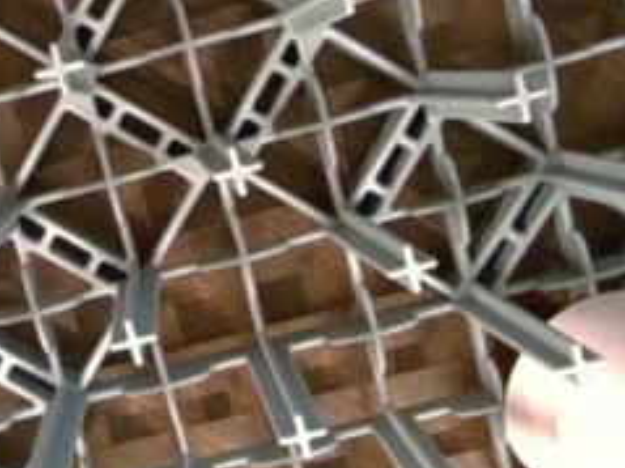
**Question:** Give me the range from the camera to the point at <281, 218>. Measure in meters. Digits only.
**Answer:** 0.307

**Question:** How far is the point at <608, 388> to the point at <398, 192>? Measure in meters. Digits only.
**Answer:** 0.090

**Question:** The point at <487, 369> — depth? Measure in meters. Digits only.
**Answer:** 0.323

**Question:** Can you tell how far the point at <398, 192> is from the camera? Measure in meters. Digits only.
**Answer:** 0.312

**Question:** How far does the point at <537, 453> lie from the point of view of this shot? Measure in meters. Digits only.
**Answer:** 0.305

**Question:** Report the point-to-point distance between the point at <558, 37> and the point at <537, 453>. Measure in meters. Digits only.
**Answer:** 0.145

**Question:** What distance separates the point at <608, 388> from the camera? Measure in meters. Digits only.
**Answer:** 0.281

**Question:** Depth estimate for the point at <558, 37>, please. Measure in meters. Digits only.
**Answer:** 0.325

